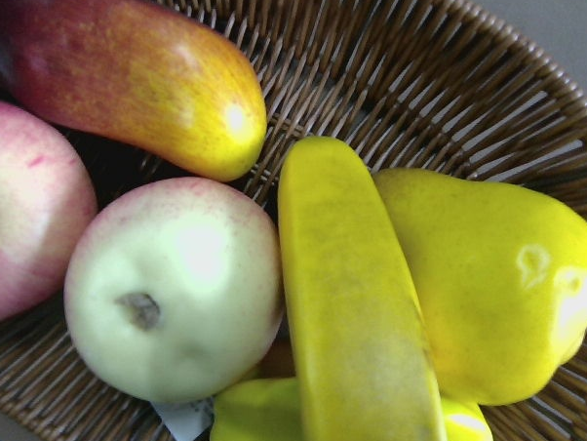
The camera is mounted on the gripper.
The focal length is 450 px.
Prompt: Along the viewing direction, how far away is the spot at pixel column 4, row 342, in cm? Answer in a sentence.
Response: Looking through the camera, the spot at pixel column 4, row 342 is about 19.8 cm away.

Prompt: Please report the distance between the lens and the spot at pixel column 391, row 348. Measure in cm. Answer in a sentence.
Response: The spot at pixel column 391, row 348 is at a depth of 12.2 cm.

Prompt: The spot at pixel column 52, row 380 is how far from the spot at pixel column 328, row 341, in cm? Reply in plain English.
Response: Straight-line distance, the spot at pixel column 328, row 341 to the spot at pixel column 52, row 380: 14.1 cm.

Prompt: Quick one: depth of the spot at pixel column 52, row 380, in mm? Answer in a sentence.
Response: The spot at pixel column 52, row 380 has a depth from the camera of 197 mm.

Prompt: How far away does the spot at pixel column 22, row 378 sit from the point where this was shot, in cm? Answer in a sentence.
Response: The camera is separated from the spot at pixel column 22, row 378 by 19.3 cm.

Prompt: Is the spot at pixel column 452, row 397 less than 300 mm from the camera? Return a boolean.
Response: true

